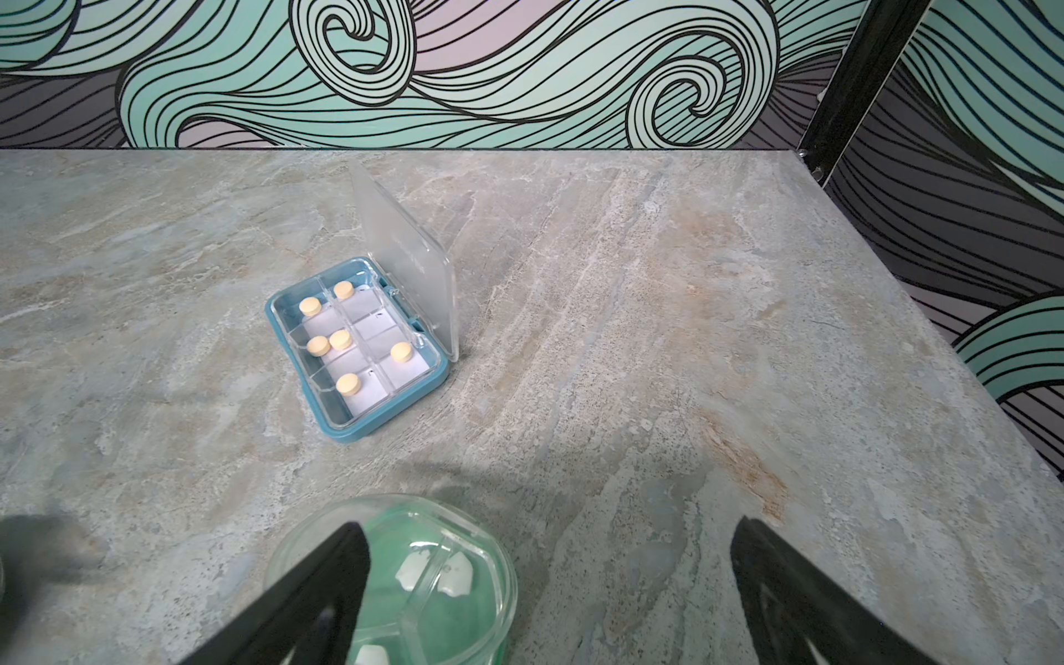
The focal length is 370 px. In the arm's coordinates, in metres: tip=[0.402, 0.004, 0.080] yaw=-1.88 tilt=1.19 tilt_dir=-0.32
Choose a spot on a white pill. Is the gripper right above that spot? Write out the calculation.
White pill: at (308, 306)
Where the gripper would land: (536, 596)
Gap right in the picture ≈ -0.146 m
Gap up in the picture ≈ 0.139 m
Picture right, in the arm's axes = (cos(yaw), sin(yaw)) = (cos(-1.88), sin(-1.88)) = (-0.304, -0.953)
Picture up, in the arm's axes = (-sin(yaw), cos(yaw)) = (0.953, -0.304)
Move = gap right * picture right + gap up * picture up = -0.146 * (-0.304, -0.953) + 0.139 * (0.953, -0.304) = (0.177, 0.097) m
Target = tip + move = (0.402, 0.004) + (0.177, 0.097) = (0.579, 0.101) m
Length of the move = sqrt(0.177^2 + 0.097^2) = 0.202 m
Lined up (within 0.02 m)? 0.202 >= 0.02, so no
